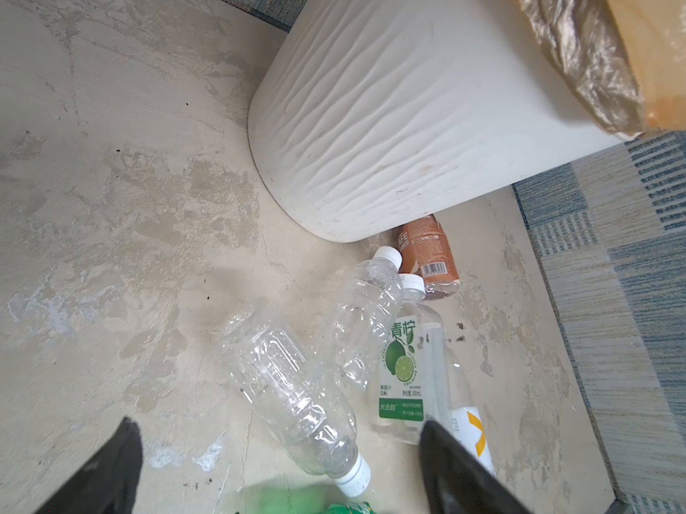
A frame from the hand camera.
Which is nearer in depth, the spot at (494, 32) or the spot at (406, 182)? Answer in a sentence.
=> The closer one is the spot at (494, 32).
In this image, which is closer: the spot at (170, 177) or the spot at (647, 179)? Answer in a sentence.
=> It looks like the spot at (170, 177) is nearer.
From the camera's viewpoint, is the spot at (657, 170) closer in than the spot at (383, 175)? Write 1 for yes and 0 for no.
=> 0
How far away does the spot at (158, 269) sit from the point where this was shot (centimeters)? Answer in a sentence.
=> It's about 24.8 cm away.
